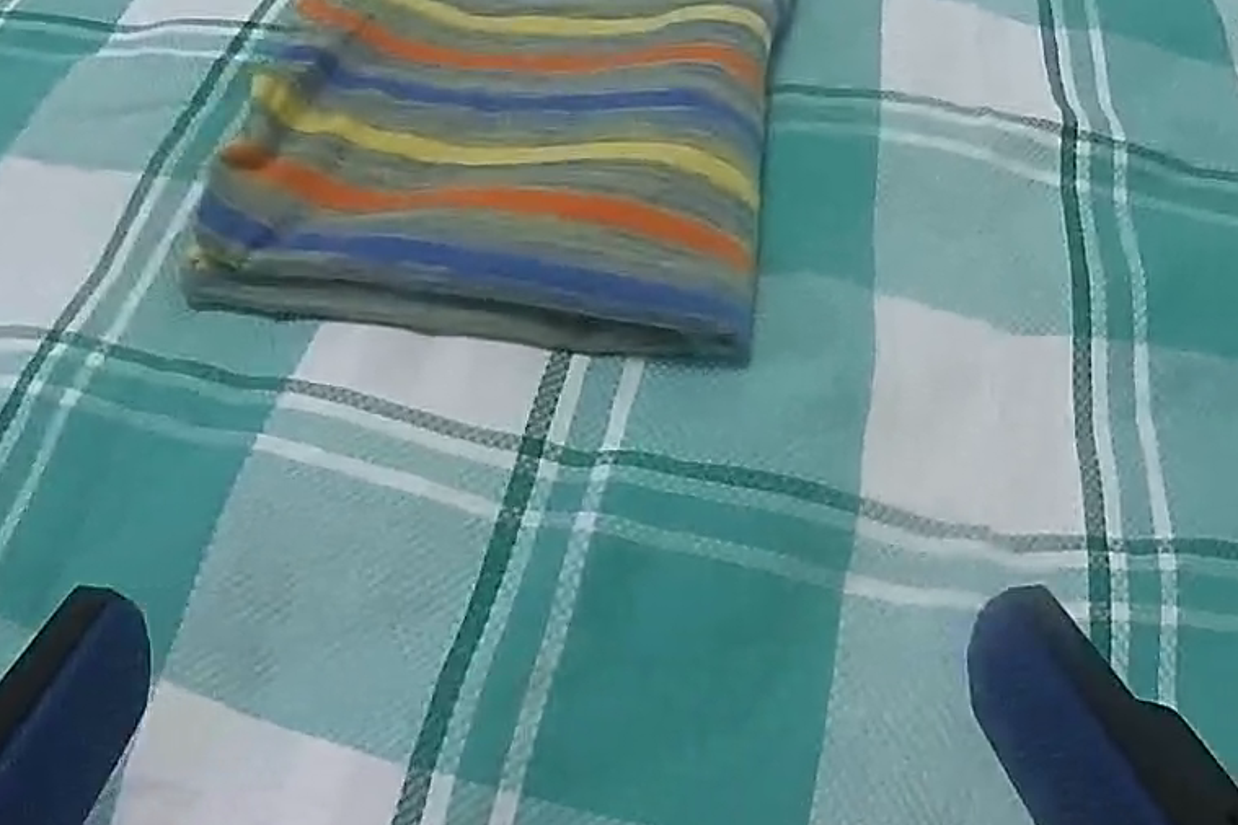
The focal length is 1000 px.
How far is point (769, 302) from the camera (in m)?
0.311
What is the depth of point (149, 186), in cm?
36.1
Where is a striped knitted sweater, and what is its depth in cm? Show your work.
Location: (506, 119)
Opposite edges: (262, 66), (764, 126)
Apparent span = sqrt((764 - 262)^2 + (126 - 66)^2) = 506 px
Physical span: about 18.2 cm
Distance = focal length * physical span / apparent span = 1000 * 18.2 / 506 = 36.0 cm
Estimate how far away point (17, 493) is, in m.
0.285
